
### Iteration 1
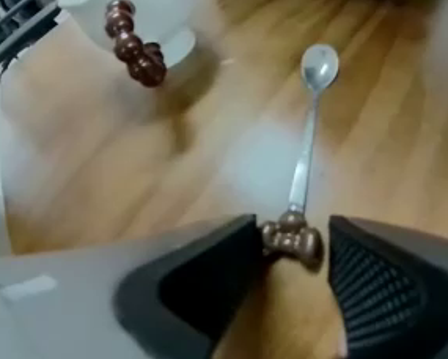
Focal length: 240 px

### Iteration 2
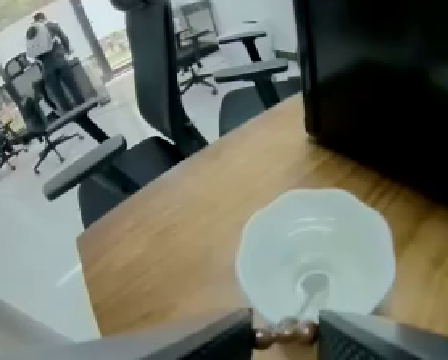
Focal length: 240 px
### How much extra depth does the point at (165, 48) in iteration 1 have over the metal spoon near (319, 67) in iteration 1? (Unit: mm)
The point at (165, 48) in iteration 1 is 36 mm farther back.

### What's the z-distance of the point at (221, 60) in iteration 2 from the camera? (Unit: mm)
The camera is 3187 mm from the point at (221, 60) in iteration 2.

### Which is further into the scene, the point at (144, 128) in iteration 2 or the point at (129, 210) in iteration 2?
The point at (144, 128) in iteration 2 is further away.

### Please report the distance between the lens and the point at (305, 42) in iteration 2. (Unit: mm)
256 mm.

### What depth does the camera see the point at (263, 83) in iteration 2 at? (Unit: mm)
About 736 mm.

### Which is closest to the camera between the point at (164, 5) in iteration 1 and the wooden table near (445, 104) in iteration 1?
The nearer one is the wooden table near (445, 104) in iteration 1.

